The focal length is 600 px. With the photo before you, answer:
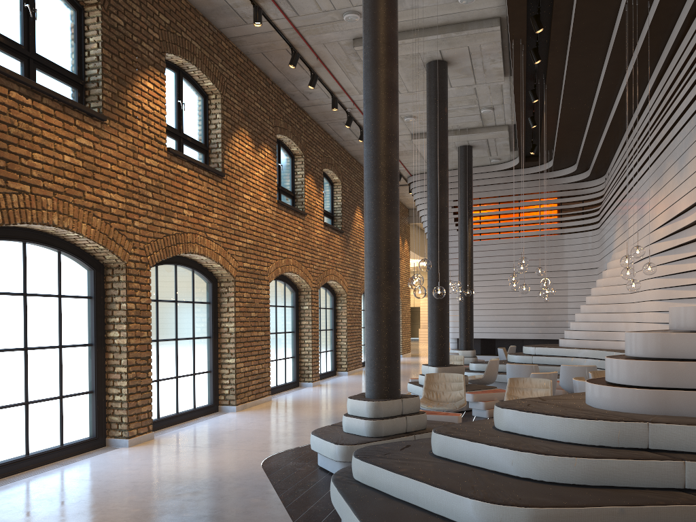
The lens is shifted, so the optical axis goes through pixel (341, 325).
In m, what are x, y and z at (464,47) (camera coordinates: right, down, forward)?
(2.04, -4.59, 9.90)

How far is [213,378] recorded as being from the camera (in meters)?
9.94

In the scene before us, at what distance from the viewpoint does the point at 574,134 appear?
13893mm

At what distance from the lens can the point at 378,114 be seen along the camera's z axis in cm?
616

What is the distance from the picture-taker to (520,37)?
9.44 meters

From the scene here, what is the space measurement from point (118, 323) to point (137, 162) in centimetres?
202

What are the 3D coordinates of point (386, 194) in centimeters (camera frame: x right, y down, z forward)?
(47, -135, 617)

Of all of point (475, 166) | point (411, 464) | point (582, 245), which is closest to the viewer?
point (411, 464)

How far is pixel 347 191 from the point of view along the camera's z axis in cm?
1645

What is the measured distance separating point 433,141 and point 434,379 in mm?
4383

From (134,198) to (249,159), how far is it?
11.5ft

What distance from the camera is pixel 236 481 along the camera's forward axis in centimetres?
571

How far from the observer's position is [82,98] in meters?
6.92

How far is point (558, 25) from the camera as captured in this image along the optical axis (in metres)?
9.05

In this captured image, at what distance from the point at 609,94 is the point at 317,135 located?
6278 mm

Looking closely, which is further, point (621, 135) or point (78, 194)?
point (621, 135)

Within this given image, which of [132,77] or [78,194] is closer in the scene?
[78,194]

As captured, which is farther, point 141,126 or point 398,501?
point 141,126

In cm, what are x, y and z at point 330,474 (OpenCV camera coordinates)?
(-10, 148, 598)

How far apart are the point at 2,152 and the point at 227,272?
4.51 meters

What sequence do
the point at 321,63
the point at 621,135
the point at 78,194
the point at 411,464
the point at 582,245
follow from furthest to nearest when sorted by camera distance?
the point at 582,245 → the point at 621,135 → the point at 321,63 → the point at 78,194 → the point at 411,464

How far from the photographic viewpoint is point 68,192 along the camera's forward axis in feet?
20.8

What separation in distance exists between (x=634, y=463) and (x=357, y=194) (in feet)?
48.8
